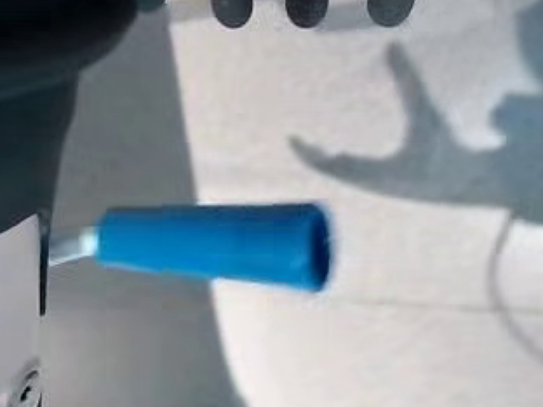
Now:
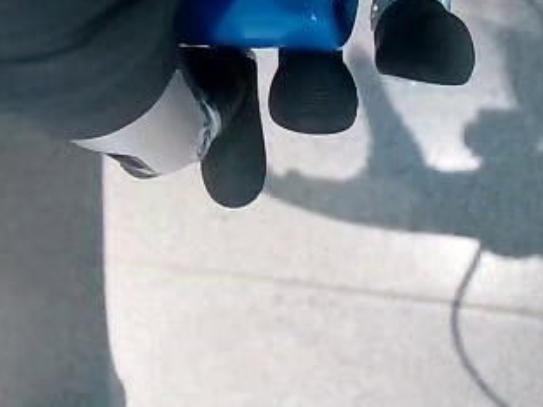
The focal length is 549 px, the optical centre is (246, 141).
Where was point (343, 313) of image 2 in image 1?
[424, 326]
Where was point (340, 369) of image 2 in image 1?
[429, 375]
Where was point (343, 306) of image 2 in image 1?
[423, 320]
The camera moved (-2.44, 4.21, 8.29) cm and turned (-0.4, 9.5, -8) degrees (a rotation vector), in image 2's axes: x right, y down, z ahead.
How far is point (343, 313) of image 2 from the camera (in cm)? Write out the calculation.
Same point in image 1: (424, 326)
Lens distortion: small
Without the rotation = (424, 326) rotated by (0.4, -9.5, 8) degrees = (302, 331)
Parallax in x = 302 - 343 = -41 px
Pixels from centre = 302 - 246 = 56 px
Depth = (focal length * move right - pixels from centre * move ahead) / parallax = (549 * (-2.44) - 56 * 8.29) / (-41) = (-1339.56 - 464.24) / (-41) = -1803.8 / (-41) = 44.0 cm
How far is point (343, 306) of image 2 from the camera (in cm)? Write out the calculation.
Same point in image 1: (423, 320)
Lens distortion: small
Without the rotation = (423, 320) rotated by (0.4, -9.5, 8) degrees = (302, 326)
Parallax in x = 302 - 343 = -41 px
Pixels from centre = 302 - 246 = 56 px
Depth = (focal length * move right - pixels from centre * move ahead) / parallax = (549 * (-2.44) - 56 * 8.29) / (-41) = (-1339.56 - 464.24) / (-41) = -1803.8 / (-41) = 44.0 cm
